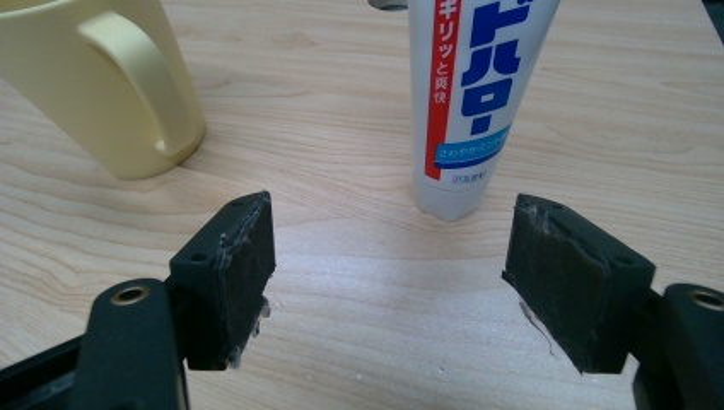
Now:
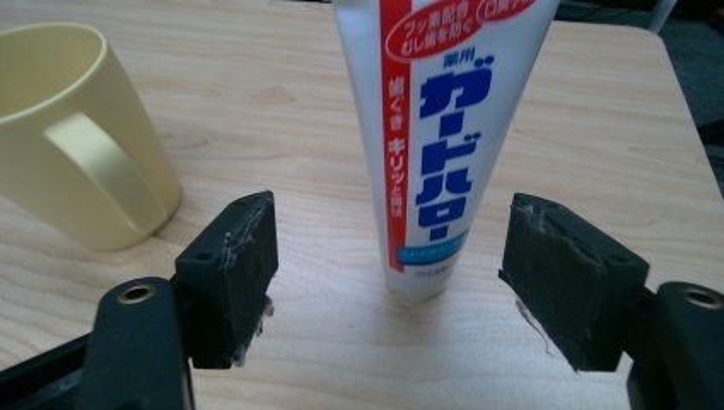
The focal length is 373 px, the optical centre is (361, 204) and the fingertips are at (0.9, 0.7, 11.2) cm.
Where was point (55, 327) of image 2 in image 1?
[85, 245]
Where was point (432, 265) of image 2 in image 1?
[470, 168]
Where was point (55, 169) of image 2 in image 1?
[88, 74]
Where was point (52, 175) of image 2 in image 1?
[85, 80]
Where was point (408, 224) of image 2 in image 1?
[451, 113]
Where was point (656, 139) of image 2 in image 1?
[690, 74]
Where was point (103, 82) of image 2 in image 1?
out of view
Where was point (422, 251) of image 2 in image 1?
[462, 149]
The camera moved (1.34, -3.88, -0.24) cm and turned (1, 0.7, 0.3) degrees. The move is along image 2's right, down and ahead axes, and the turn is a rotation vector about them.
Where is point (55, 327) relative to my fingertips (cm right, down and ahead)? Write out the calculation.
In image 1: (85, 245)
Lens distortion: small
Corrected for the turn = (85, 245) rotated by (-1, -0.7, -0.3) degrees = (78, 253)
Disparity in y = 253 − 327 = -74 px
Pixels from centre = 253 − 204 = 49 px
Depth = (focal length × move down − pixels from centre × move ahead) ÷ disparity = (373 × (-3.88) − 49 × (-0.24)) ÷ (-74) = (-1447.24 − (-11.76)) ÷ (-74) = -1435.48 ÷ (-74) = 19.4 cm
Right of the camera ≈ -16.1 cm
Down from the camera ≈ 6.5 cm
From the fingertips = (right, down, depth) − fingertips = (-16.1, 6.5, 19.4) − (0.9, 0.7, 11.2) = (-17.0, 5.8, 8.2) cm
Would the fingertips close on that exact spot? no
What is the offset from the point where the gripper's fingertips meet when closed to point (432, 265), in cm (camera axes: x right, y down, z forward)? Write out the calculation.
In image 1: (470, 168)
Lens distortion: small
Corrected for the turn = (470, 168) rotated by (-1, -0.7, -0.3) degrees = (465, 174)
Disparity in y = 174 − 265 = -91 px
Pixels from centre = 174 − 204 = -30 px
Depth = (focal length × move down − pixels from centre × move ahead) ÷ disparity = (373 × (-3.88) − (-30) × (-0.24)) ÷ (-91) = (-1447.24 − 7.2) ÷ (-91) = -1454.44 ÷ (-91) = 16.0 cm
Right of the camera = (x − centre x) × depth ÷ focal length = (432 − 361) × 16.0 ÷ 373 = 3.0 cm
Down from the camera = (y − centre y) × depth ÷ focal length = (265 − 204) × 16.0 ÷ 373 = 2.6 cm
From the fingertips = (right, down, depth) − fingertips = (3.0, 2.6, 16.0) − (0.9, 0.7, 11.2) = (2.1, 1.9, 4.8) cm
Would the fingertips close on that exact spot? no
